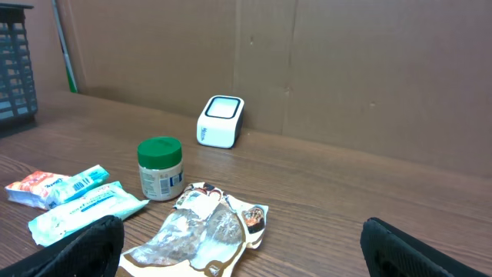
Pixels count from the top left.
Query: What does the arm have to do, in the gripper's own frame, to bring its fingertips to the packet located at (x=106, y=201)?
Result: 0.192 m left, 0.152 m down and 0.203 m forward
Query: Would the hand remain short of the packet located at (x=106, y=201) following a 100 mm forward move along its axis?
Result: yes
